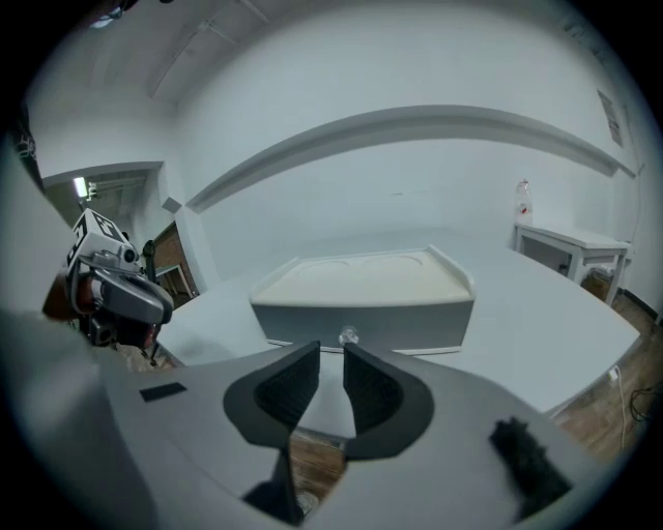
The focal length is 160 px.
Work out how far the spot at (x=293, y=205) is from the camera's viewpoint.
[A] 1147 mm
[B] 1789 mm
A
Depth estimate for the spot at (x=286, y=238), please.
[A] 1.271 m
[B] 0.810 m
A
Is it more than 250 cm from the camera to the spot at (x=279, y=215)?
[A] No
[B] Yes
A
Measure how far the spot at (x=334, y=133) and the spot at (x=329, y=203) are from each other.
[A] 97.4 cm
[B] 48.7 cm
B
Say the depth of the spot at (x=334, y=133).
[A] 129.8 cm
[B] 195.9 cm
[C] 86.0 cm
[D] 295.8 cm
C
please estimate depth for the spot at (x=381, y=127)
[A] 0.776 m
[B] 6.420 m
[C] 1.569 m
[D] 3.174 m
A
